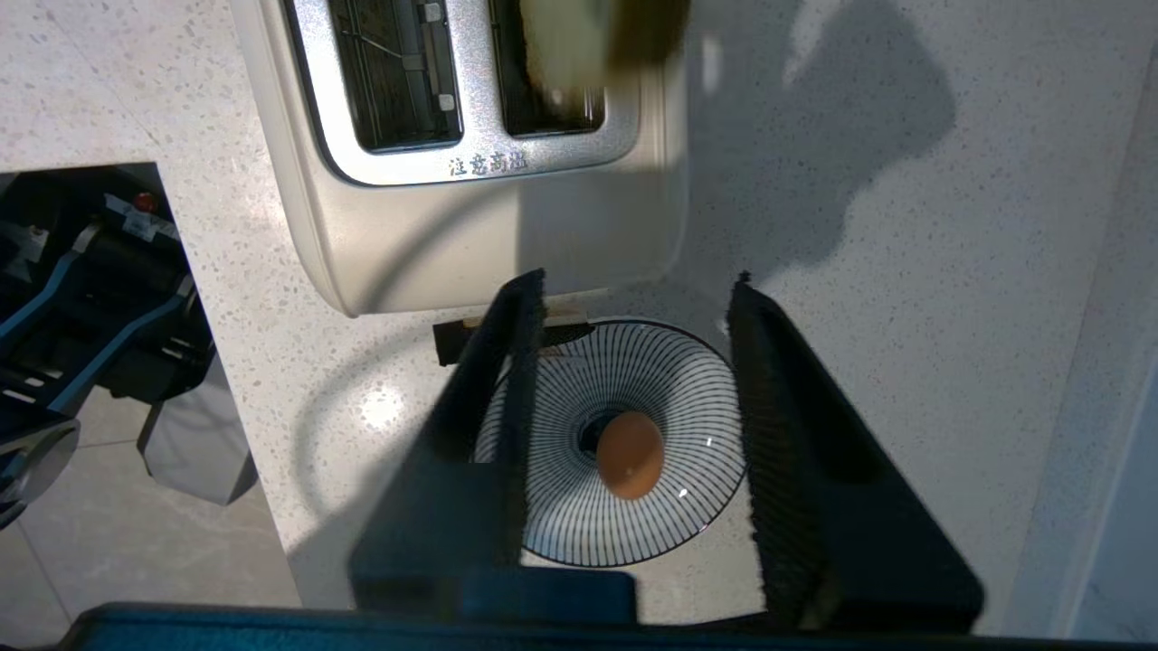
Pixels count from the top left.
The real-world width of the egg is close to 40 mm.
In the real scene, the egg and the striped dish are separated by 76 mm, point to point.
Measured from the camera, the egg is 343 mm away.
